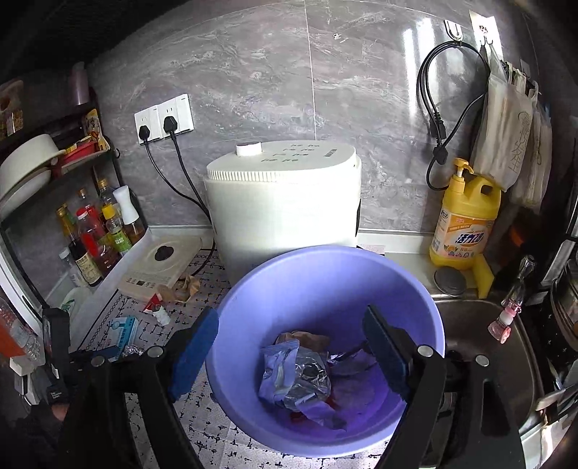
Looking through the camera, the yellow detergent bottle at pixel [466, 220] is about 33.3 cm away.
Judging by eye, the sink at pixel [469, 325] is 35.9 cm from the camera.
Compared with the spot at pixel [215, 413], the spot at pixel [178, 94] is farther from the lens by 12.2 cm.
The camera is separated from the spot at pixel [367, 171] by 40.8 cm.
The camera sees the spot at pixel [364, 105] at a depth of 33.0 cm.
From the lens, the spot at pixel [327, 118] is about 36.1 cm away.
The photo places the spot at pixel [372, 100] at a depth of 32.1 cm.
